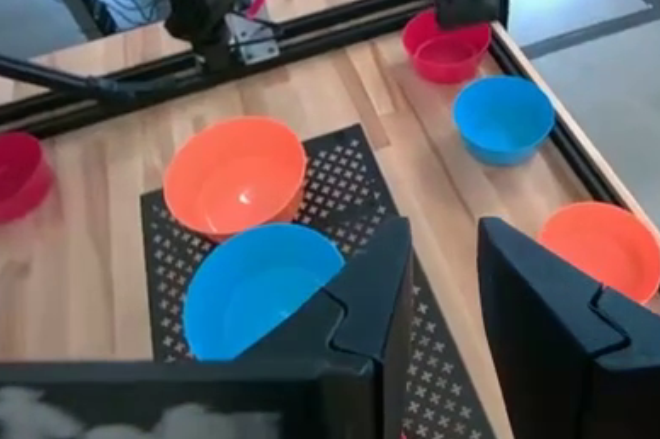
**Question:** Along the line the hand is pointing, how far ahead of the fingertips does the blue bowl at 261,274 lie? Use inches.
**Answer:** Looks like 10.8 in.

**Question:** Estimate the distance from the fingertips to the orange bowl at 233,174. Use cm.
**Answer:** Around 43.2 cm, I'd say.

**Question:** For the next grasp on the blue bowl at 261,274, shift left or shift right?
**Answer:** For the blue bowl at 261,274, it's left.

